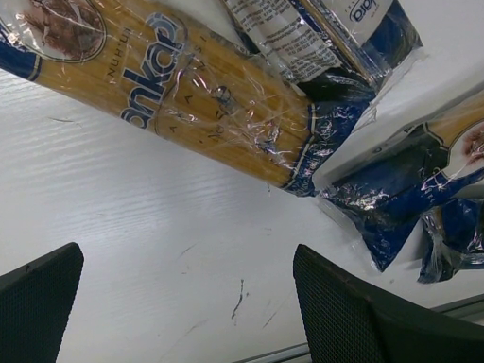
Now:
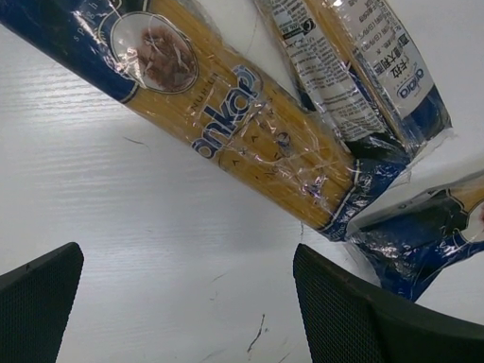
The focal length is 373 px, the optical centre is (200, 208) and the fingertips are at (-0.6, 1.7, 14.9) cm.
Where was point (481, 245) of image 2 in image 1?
[466, 179]
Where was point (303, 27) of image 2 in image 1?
out of view
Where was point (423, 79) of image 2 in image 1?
out of view
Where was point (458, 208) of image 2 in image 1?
[437, 144]
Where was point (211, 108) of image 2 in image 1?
[131, 72]
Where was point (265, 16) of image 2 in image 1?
out of view
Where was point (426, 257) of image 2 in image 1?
[407, 204]
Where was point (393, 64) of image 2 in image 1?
out of view
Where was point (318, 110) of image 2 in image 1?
[261, 51]
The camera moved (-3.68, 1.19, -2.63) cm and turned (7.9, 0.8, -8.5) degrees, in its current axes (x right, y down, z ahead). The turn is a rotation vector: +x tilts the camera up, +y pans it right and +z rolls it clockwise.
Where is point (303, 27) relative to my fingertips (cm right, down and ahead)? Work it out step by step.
In image 1: out of view, so can't triangulate
Estimated depth ≈ 22.6 cm
Right of the camera = (x - centre x) · depth / focal length = (303 - 200) · 22.6 / 373 = 6.2 cm
Down from the camera = (y - centre y) · depth / focal length = (27 - 208) · 22.6 / 373 = -11.0 cm
From the fingertips = (right, down, depth) - fingertips = (6.2, -11.0, 22.6) - (-0.6, 1.7, 14.9) = (6.8, -12.7, 7.7) cm
Would the fingertips close on that exact spot? no
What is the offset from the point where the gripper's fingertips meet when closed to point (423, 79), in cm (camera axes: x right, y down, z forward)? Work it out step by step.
In image 1: out of view, so can't triangulate
Estimated depth ≈ 24.4 cm
Right of the camera ≈ 14.8 cm
Down from the camera ≈ -8.6 cm
From the fingertips = (right, down, depth) - fingertips = (14.8, -8.6, 24.4) - (-0.6, 1.7, 14.9) = (15.4, -10.3, 9.5) cm
Would the fingertips close on that exact spot? no
